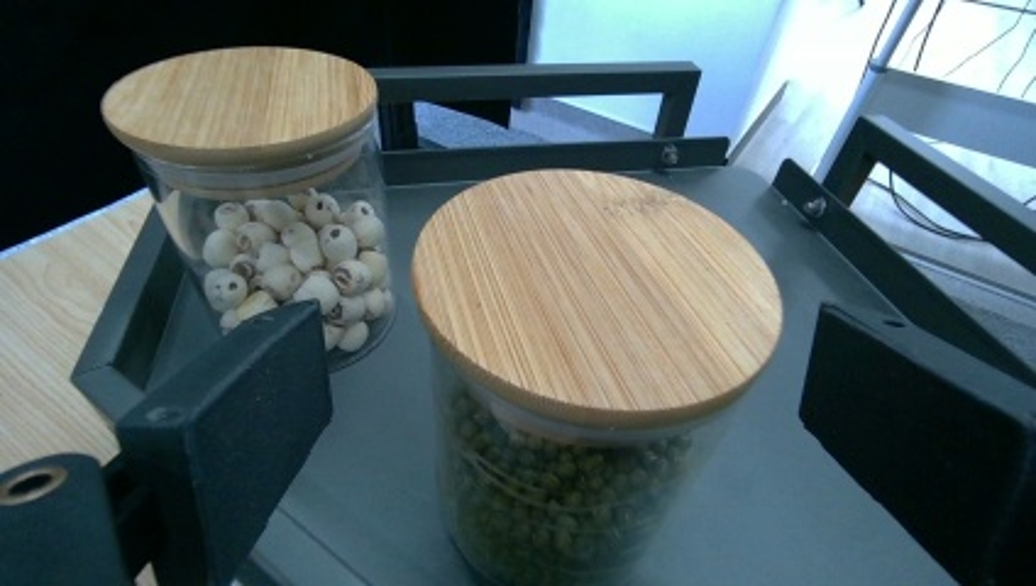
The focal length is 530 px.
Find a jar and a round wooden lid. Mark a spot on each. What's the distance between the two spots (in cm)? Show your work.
Jar: pixel (243, 123), depth ≈ 12.7 cm
Round wooden lid: pixel (599, 296), depth ≈ 9.1 cm
Offset in the image plane ≈ 9.0 cm
Depth offset = 12.7 - 9.1 = 3.6 cm
Distance = √(offset in the image plane² + depth offset²) = √(9.0² + 3.6²) = 9.7 cm
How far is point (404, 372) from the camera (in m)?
0.183
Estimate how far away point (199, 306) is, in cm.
20.0
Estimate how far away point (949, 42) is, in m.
1.667
